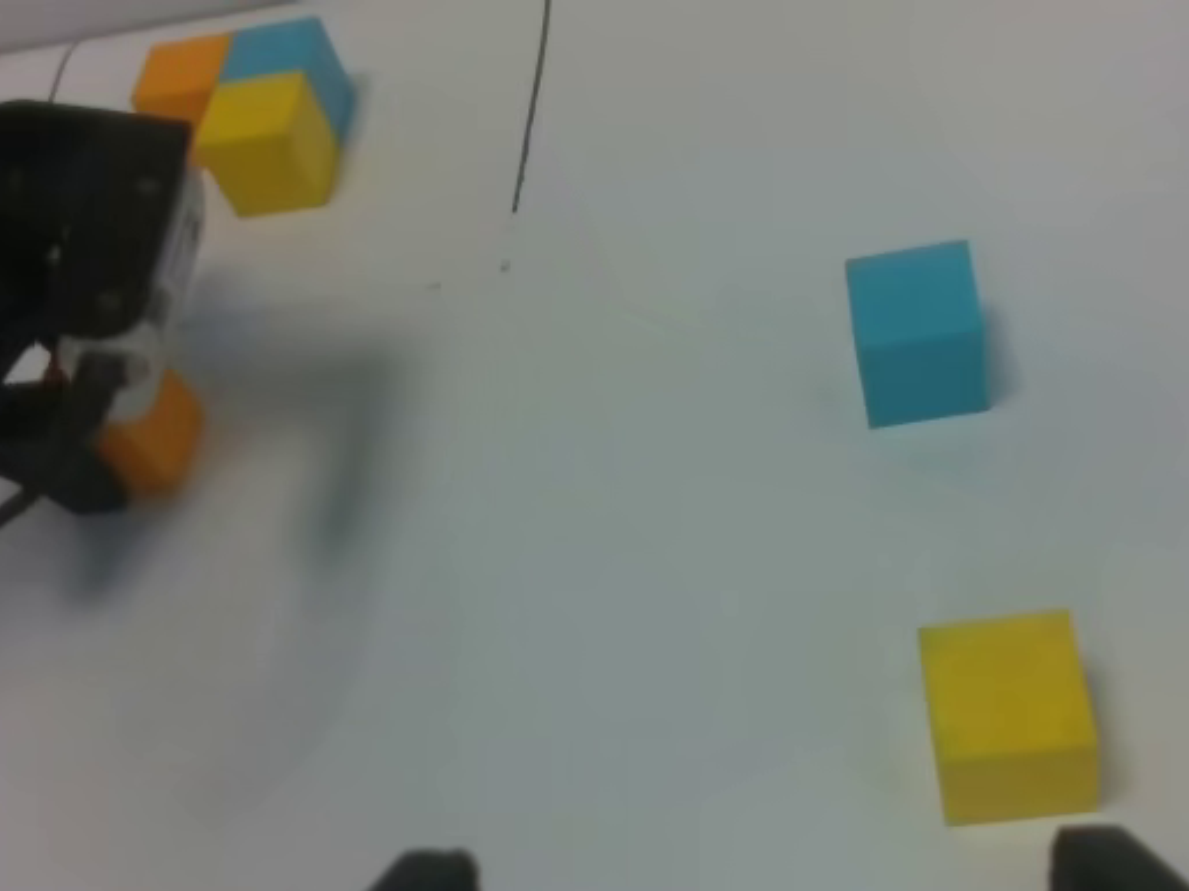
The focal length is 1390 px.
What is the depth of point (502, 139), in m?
0.59
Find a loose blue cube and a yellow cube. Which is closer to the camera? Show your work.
Loose blue cube: pixel (920, 331), depth ~ 43.1 cm
Yellow cube: pixel (1012, 714), depth ~ 35.4 cm
Comparison: 35.4 < 43.1
Closer to the camera: yellow cube
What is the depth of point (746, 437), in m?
0.47
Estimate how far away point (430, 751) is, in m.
0.42
